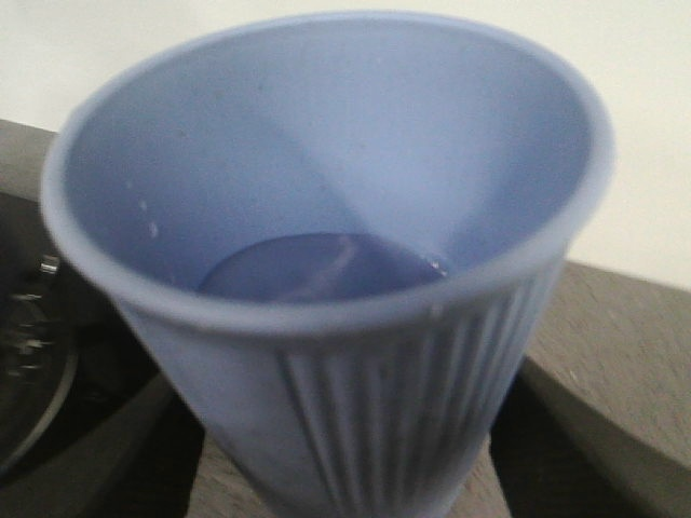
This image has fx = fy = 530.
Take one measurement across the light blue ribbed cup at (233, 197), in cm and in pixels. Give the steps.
Physical size ≈ 8.4 cm
Endpoints: (69, 119), (526, 337)
Size in pixels = sqrt((526 - 69)^2 + (337 - 119)^2) = 506 px
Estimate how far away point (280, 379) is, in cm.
6.5
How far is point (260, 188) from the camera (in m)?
0.123
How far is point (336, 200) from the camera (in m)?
0.131
